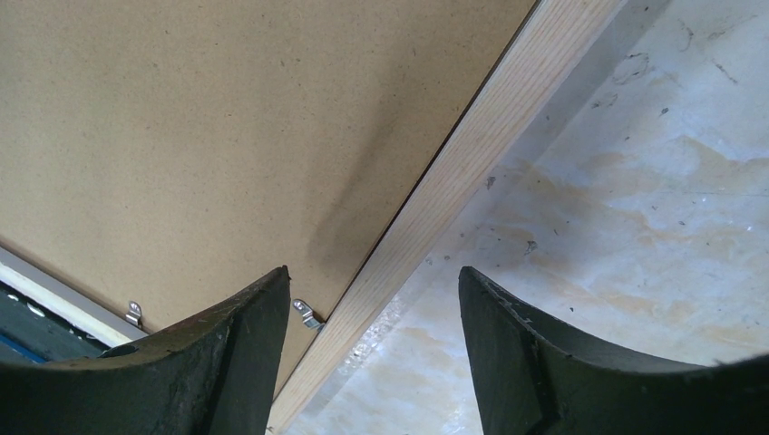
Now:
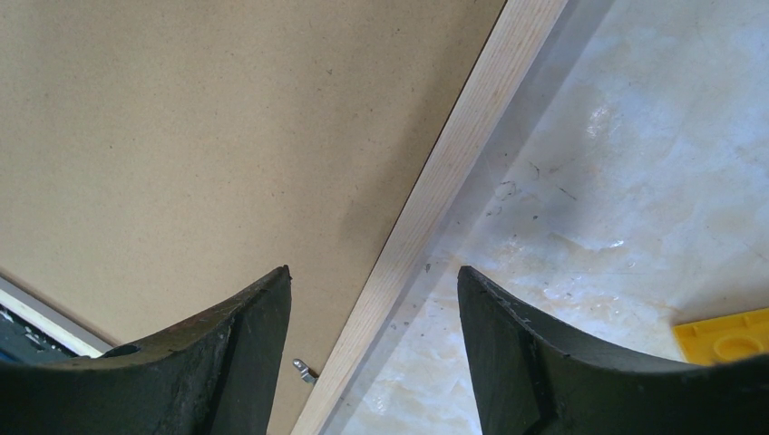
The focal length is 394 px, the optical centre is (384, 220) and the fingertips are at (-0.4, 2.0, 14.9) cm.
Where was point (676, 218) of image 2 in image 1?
out of view
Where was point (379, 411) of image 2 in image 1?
[395, 363]
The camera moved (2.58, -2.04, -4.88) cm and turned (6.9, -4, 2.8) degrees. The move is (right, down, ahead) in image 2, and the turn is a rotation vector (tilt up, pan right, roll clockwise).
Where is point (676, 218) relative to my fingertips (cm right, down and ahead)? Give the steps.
Match in image 1: out of view, so can't triangulate
Depth ≈ 14.1 cm
Right of the camera ≈ 10.6 cm
Down from the camera ≈ -0.1 cm
From the fingertips = (right, down, depth) - fingertips = (10.6, -0.1, 14.1) - (-0.4, 2.0, 14.9) = (11.0, -2.1, -0.8) cm
Between the fingers? no
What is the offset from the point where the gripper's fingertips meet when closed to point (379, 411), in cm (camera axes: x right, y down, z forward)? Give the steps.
Match in image 1: (395, 363)
Lens distortion: small
Corrected for the turn = (395, 363) rotated by (-6.9, 4, -2.8) degrees = (433, 419)
Shift in x = 433 - 379 = 54 px
Pixels from centre = 433 - 384 = 49 px
Depth = (focal length · move right - pixels from centre · move ahead) / shift = (394 · 2.58 - 49 · (-4.88)) / 54 = (1016.52 - (-239.12)) / 54 = 1255.64 / 54 = 23.3 cm
Right of the camera = (x - centre x) · depth / focal length = (379 - 384) · 23.3 / 394 = -0.3 cm
Down from the camera = (y - centre y) · depth / focal length = (411 - 220) · 23.3 / 394 = 11.3 cm
From the fingertips = (right, down, depth) - fingertips = (-0.3, 11.3, 23.3) - (-0.4, 2.0, 14.9) = (0.1, 9.3, 8.4) cm
Between the fingers? no
